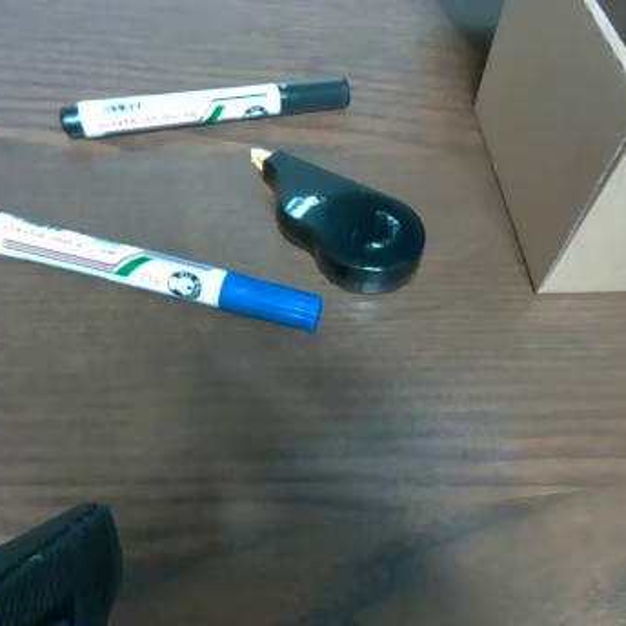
| lateral and vertical end effector move to the smooth white cylindrical whiteboard marker located at x=97, y=119 | left: 13 centimeters, up: 4 centimeters |
| the smooth white cylindrical whiteboard marker located at x=97, y=119 approach depth from fingertips | 21 centimeters |
| end effector to the blue marker located at x=190, y=281 axial | 14 centimeters |
